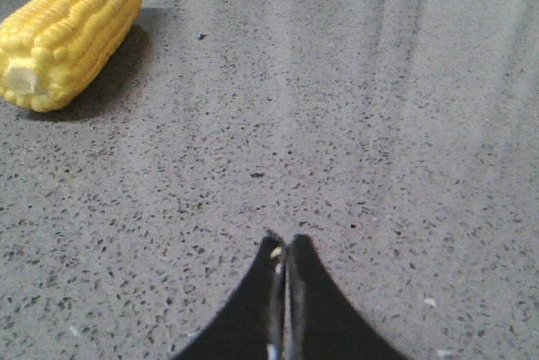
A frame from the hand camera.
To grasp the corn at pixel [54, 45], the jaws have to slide left.
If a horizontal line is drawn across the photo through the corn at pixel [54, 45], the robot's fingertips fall below it.
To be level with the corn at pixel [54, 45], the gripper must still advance 4.8 in.
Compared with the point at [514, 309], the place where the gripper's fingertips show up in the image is higher.
